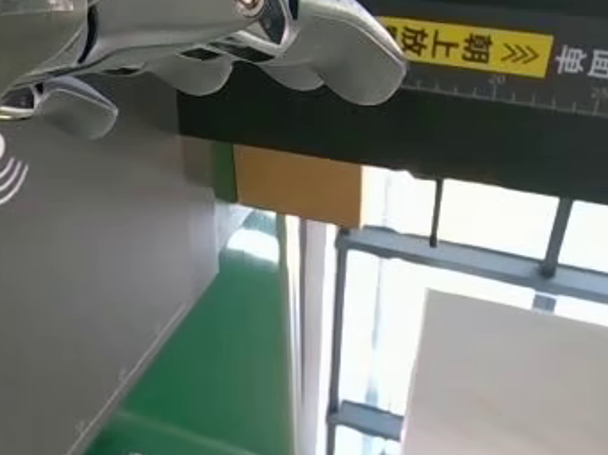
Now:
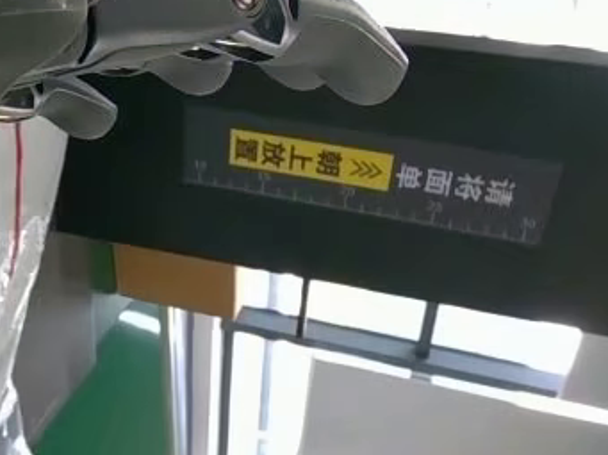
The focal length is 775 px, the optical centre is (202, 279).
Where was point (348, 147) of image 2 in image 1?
[499, 29]
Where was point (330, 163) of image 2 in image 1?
[478, 48]
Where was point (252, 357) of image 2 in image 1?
[366, 277]
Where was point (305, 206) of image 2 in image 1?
[449, 98]
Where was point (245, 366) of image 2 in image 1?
[358, 286]
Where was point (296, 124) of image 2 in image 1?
[438, 5]
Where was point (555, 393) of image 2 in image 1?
out of view
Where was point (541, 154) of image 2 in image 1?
out of view
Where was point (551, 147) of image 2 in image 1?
out of view
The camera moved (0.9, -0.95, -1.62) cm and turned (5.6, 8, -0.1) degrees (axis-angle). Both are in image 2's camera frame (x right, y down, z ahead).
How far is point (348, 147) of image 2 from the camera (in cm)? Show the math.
In image 1: (499, 29)
Lens distortion: small
With the camera's turn undone = (499, 29) rotated by (-5.6, -8, 0.1) degrees = (375, 119)
Parallax in y = 119 - 147 = -28 px
Pixels from centre = 119 - 279 = -160 px
Depth = (focal length * move down - pixels from centre * move ahead) / parallax = (775 * (-0.95) - (-160) * (-1.62)) / (-28) = (-736.25 - 259.2) / (-28) = -995.45 / (-28) = 35.6 cm
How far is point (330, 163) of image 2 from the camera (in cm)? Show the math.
In image 1: (478, 48)
Lens distortion: small
With the camera's turn undone = (478, 48) rotated by (-5.6, -8, 0.1) degrees = (357, 136)
Parallax in x = 357 - 330 = 27 px
Pixels from centre = 357 - 202 = 155 px
Depth = (focal length * move right - pixels from centre * move ahead) / parallax = (775 * 0.9 - 155 * (-1.62)) / 27 = (697.5 - (-251.1)) / 27 = 948.6 / 27 = 35.1 cm
